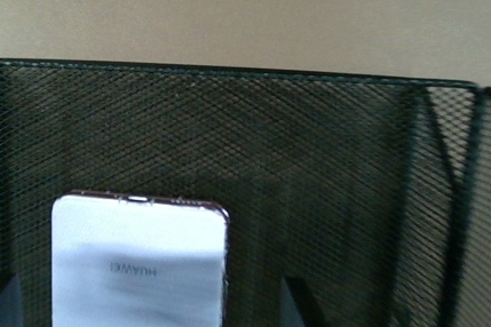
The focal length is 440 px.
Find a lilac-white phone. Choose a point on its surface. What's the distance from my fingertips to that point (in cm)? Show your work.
Where the fingertips would meet: pixel (154, 287), depth ≈ 16.4 cm
Lilac-white phone: pixel (137, 297), depth ≈ 18.8 cm
Forward = object depth − fingertip depth = 18.8 − 16.4 = 2.4 cm
Right of the fingertips ≈ -0.9 cm
Down from the fingertips ≈ 1.3 cm
Straight-line distance = √(forward² + right² + down²) = √(2.4² + (-0.9)² + 1.3²) = 2.9 cm
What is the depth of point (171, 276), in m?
0.18
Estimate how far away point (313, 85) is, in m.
0.25
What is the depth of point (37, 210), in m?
0.27
